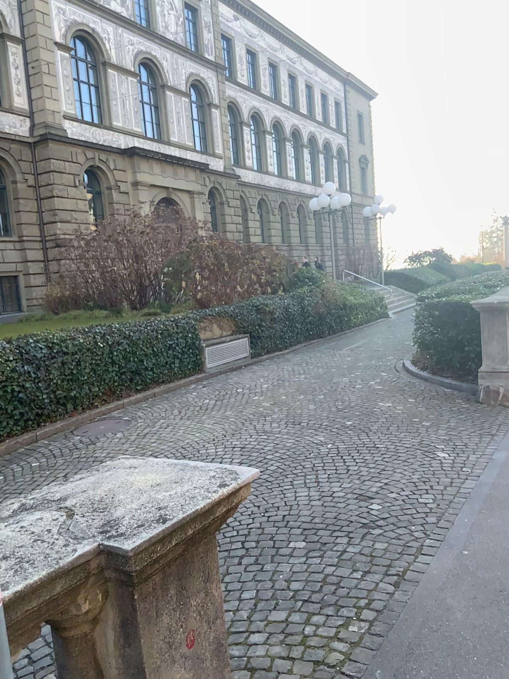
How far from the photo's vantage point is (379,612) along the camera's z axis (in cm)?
277

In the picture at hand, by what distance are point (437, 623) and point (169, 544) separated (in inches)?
75.0

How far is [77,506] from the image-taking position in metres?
1.33

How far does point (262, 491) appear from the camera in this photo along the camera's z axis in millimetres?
4742

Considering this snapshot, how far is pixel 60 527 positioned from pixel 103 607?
0.24m

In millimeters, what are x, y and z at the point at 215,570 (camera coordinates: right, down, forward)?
(-106, 652, 1550)

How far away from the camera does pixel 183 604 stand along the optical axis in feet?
4.69

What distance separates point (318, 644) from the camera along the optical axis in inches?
100

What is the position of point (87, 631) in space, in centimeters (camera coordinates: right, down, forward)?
(-39, 70, 132)

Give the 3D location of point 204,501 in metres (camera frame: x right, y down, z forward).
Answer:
(-0.12, 0.41, 1.38)

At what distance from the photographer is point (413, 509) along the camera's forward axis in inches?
158

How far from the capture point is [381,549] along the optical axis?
3.45 m

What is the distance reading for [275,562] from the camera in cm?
343

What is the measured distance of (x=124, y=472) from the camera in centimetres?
158
